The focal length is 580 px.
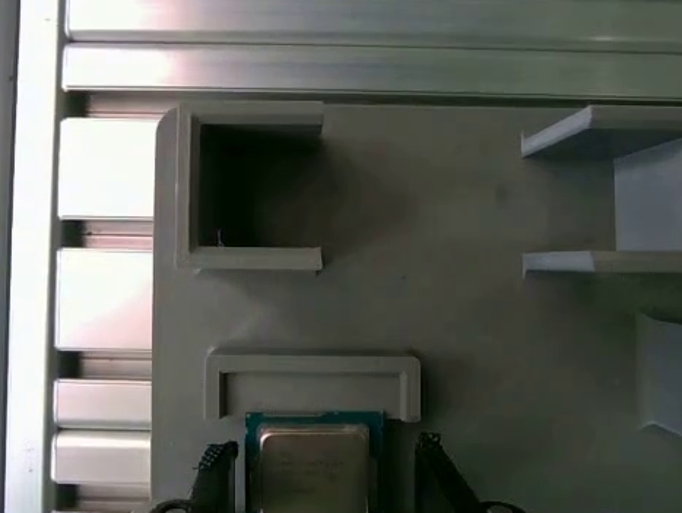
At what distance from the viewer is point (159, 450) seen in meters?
0.165

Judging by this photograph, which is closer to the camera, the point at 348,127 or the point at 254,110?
the point at 254,110

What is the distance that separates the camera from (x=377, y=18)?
17.7 centimetres

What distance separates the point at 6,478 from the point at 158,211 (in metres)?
0.095

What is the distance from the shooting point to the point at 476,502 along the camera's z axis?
0.120m

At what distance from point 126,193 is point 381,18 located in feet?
0.313

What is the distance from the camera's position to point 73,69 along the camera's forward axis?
16.9cm

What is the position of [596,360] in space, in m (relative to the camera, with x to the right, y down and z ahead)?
(0.074, 0.030, 0.176)

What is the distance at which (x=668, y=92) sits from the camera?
184mm

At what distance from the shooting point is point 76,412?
17.0cm

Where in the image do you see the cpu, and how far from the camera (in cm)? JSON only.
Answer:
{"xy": [314, 483], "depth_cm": 15.5}

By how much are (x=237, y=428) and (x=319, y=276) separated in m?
0.049

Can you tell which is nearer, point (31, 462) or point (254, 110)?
point (254, 110)

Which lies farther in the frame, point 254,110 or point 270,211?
point 270,211

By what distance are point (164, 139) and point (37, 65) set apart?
0.049 m

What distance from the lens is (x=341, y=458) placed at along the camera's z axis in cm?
15.6

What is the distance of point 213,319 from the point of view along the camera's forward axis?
166 mm

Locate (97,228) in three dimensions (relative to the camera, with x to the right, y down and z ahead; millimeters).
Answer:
(-76, -9, 174)
